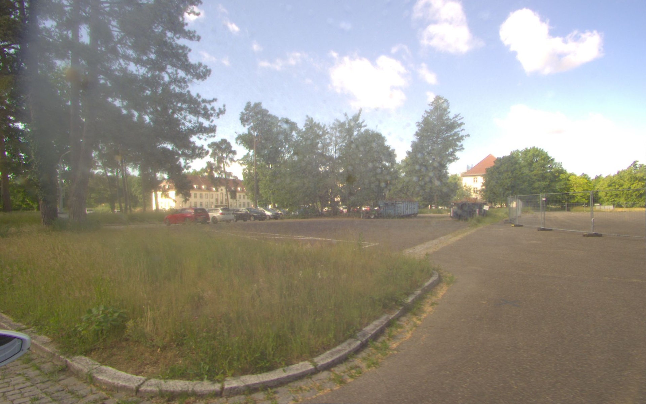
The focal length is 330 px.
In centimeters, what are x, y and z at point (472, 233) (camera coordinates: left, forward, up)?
(-801, 1776, -130)

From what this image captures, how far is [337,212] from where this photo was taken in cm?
3677

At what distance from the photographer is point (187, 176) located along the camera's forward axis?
152 ft

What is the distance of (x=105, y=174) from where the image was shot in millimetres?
79040

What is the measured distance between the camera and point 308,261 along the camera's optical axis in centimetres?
589

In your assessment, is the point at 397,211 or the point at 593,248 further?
the point at 397,211

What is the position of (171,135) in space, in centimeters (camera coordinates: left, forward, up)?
(1049, 2274, 480)

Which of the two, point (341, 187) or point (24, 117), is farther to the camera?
point (341, 187)

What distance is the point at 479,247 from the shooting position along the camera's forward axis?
11700 millimetres

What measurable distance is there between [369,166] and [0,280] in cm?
2857

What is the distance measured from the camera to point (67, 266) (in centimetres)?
500

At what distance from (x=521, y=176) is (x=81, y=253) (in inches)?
3000

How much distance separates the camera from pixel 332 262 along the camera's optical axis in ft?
20.0

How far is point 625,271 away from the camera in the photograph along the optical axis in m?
7.49

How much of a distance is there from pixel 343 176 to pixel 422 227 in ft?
49.7

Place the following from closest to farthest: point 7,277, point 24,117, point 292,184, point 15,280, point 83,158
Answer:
point 15,280 → point 7,277 → point 83,158 → point 24,117 → point 292,184

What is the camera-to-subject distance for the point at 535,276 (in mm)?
7017

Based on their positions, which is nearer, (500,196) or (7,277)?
(7,277)

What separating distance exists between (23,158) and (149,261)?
44.7 metres

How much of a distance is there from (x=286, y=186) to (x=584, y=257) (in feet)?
96.2

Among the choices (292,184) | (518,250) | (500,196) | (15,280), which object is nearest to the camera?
(15,280)

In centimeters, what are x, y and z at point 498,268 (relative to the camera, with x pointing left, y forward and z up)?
(-425, 802, -142)

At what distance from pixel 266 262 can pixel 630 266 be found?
8712mm
